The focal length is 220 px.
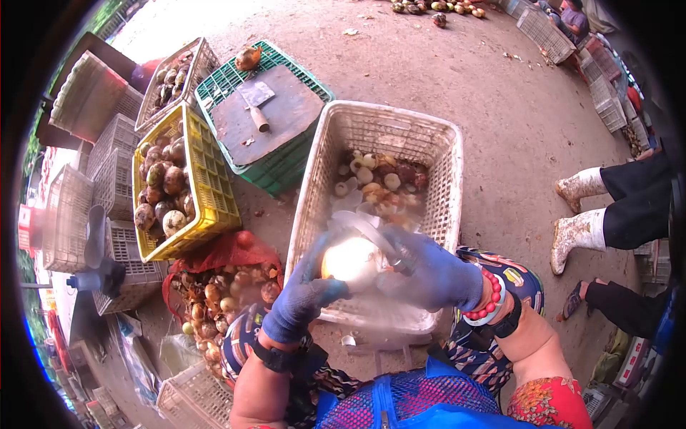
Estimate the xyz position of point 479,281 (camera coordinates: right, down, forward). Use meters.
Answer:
(0.140, 0.057, 0.205)

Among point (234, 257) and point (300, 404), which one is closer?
point (300, 404)

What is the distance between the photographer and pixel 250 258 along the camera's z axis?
66.3 cm

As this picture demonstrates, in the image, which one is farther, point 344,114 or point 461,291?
point 344,114

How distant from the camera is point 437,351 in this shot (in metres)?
0.354

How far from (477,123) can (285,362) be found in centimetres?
106.5

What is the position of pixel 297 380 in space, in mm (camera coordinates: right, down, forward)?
(-89, 255, 299)

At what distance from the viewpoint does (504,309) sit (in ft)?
0.665

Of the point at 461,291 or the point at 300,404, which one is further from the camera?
the point at 300,404

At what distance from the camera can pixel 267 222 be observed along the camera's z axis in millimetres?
763

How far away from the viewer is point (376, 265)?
23.7cm

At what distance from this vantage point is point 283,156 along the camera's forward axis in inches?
23.18

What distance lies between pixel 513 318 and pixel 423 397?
15.1 centimetres

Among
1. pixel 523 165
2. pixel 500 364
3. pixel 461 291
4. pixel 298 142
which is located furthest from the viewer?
pixel 523 165

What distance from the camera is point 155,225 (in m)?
0.577

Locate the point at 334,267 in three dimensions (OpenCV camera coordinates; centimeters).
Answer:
(-1.7, 4.2, 23.9)

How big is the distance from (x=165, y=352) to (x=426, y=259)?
1.256 metres

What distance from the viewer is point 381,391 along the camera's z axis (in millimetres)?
247

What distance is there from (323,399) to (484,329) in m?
0.283

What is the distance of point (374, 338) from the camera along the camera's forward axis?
2.347 feet

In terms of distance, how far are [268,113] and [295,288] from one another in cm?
50.6

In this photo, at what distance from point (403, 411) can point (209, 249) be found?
2.857 feet

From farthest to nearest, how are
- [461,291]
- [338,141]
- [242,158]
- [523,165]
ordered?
[523,165] → [338,141] → [242,158] → [461,291]
